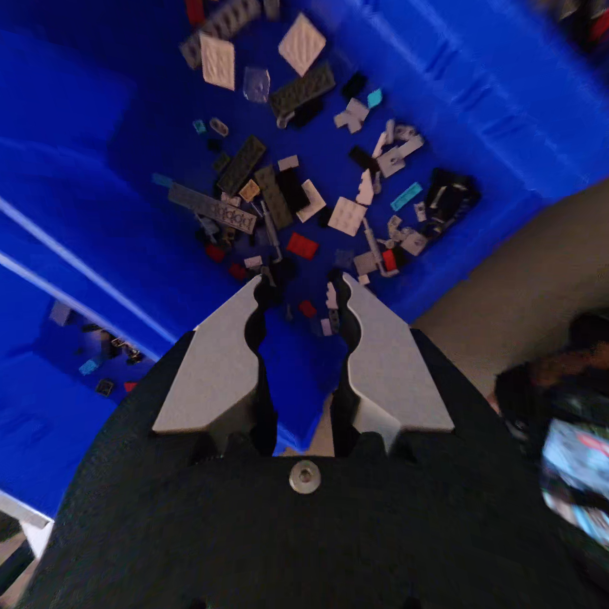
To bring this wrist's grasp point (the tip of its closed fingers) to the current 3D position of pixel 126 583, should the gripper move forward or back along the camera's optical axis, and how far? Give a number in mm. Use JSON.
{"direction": "back", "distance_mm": 114}

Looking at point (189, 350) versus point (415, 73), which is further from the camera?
point (415, 73)

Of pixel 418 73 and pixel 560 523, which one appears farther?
pixel 418 73

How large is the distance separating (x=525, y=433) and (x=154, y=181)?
12.59 inches

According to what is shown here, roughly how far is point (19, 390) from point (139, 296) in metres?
0.246

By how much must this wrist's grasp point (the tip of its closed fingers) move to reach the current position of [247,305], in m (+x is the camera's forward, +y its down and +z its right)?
(-0.046, 0.017, -0.024)

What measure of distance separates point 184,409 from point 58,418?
0.312m

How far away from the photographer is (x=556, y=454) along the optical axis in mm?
119

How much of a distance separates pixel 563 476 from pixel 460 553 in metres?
0.119

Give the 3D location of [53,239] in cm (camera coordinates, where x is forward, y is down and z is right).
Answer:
(13.9, -3.6, -13.7)

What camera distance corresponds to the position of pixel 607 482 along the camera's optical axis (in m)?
0.106

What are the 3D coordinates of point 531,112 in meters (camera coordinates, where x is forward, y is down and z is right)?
(0.116, -0.087, 0.103)

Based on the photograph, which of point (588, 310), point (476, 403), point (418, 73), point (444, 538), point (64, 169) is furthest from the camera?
point (588, 310)

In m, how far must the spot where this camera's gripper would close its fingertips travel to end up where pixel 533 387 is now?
0.186

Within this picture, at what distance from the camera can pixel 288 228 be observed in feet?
0.722

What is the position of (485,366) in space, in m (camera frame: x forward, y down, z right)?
(0.239, 0.058, 0.169)

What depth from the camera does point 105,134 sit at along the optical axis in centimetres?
21.1

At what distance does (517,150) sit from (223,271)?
217mm

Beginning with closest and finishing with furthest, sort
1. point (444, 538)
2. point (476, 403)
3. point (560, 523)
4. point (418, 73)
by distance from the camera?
point (444, 538) → point (476, 403) → point (560, 523) → point (418, 73)

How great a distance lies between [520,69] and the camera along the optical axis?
0.105 metres

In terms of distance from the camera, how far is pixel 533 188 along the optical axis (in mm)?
150

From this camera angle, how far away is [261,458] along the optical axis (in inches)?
2.11

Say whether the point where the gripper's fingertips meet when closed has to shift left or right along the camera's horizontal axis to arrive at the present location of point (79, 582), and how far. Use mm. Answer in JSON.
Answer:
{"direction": "left", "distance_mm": 34}

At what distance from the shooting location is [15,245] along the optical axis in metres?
0.154

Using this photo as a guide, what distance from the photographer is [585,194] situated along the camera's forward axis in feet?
0.625

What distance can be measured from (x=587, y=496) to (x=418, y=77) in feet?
0.717

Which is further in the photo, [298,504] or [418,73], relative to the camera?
[418,73]
